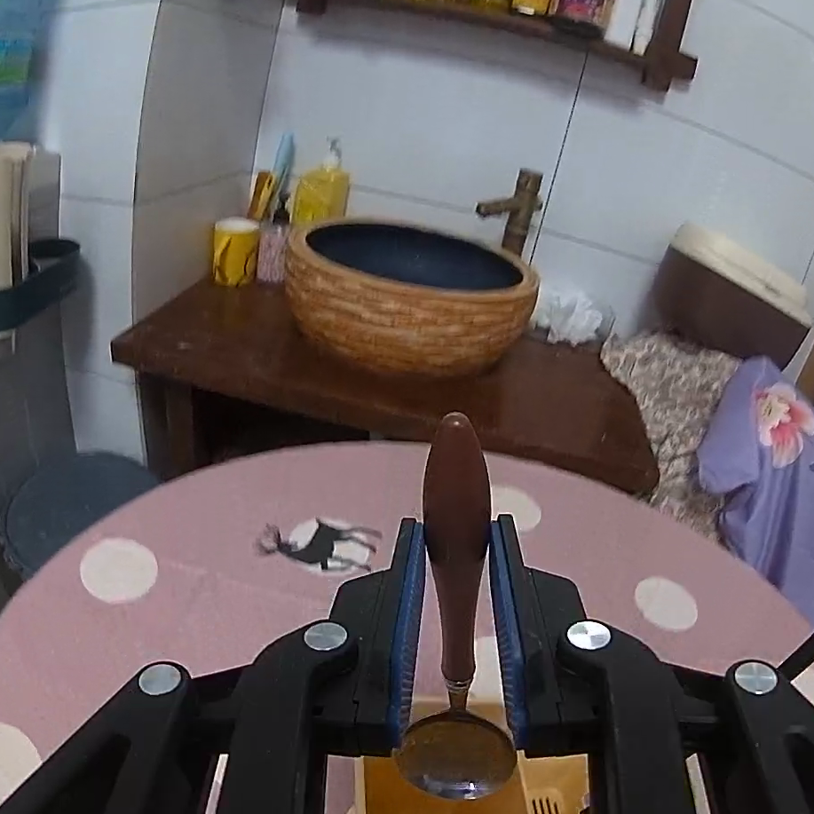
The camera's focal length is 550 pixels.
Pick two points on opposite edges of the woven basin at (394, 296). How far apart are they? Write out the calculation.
Real span ~ 33.6 cm
Edges: (286, 284), (530, 314)
Span in the image = sqrt((530 - 286)**2 + (314 - 284)**2) = 246 px
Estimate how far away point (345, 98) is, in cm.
90.8
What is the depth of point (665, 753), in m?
0.052
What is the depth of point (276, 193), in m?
0.946
